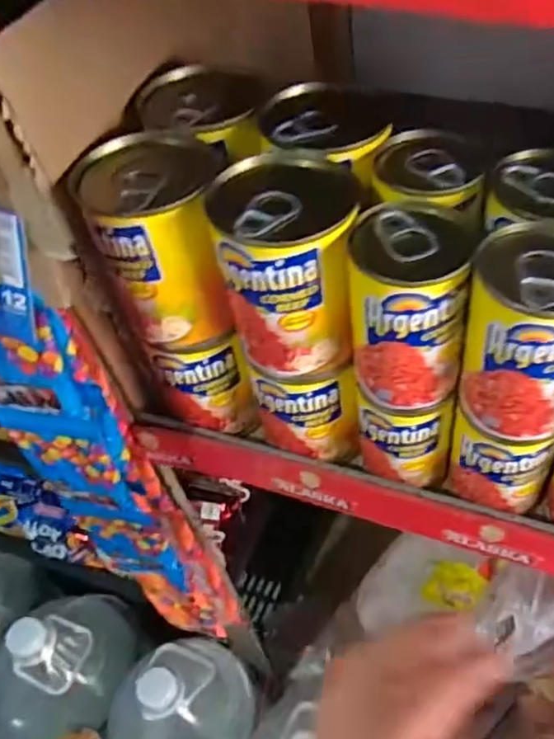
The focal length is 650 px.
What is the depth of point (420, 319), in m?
0.272
